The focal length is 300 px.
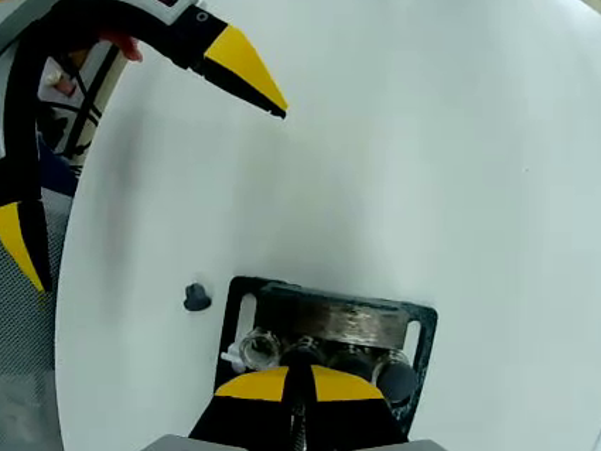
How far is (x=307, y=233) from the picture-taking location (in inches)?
7.82

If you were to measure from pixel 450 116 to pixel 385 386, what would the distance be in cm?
19.7

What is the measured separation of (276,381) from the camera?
3.59 inches

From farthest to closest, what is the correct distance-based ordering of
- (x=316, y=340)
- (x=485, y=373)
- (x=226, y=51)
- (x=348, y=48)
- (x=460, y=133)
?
(x=348, y=48)
(x=460, y=133)
(x=485, y=373)
(x=316, y=340)
(x=226, y=51)

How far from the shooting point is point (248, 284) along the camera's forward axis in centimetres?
19.1

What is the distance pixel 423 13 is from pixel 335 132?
17.7cm

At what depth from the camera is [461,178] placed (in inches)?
7.65

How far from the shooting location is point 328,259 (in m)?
0.19

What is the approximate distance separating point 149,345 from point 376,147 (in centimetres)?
22.5

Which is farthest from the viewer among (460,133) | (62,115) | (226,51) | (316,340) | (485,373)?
(62,115)

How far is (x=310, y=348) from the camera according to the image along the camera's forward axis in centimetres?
13.4

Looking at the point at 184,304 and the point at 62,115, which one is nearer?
the point at 184,304

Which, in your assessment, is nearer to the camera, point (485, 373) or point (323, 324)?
point (323, 324)

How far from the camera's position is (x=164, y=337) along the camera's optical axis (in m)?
0.20

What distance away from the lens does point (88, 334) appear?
202 millimetres

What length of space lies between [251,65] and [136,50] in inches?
3.76

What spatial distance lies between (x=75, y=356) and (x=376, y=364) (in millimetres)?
260

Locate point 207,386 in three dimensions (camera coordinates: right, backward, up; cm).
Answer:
(-6.6, -18.5, -11.5)

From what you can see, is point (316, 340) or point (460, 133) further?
point (460, 133)

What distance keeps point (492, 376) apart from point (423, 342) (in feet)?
0.23

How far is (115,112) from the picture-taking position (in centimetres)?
24.2

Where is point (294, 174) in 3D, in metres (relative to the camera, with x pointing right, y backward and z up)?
(-0.004, -0.207, 0.035)

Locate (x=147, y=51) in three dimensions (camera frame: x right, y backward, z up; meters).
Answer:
(-0.164, -0.255, 0.190)
